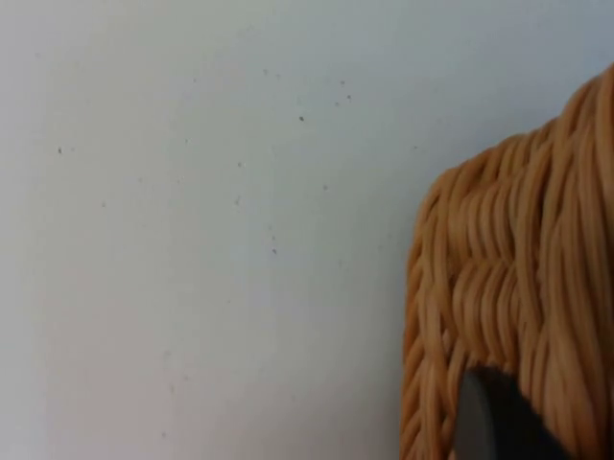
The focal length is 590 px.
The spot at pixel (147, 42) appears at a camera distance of 17.5 cm.
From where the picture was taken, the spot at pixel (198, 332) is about 18.0 cm away.
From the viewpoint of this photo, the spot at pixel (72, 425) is 16.2 cm away.
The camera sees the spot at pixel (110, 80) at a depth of 16.9 cm.
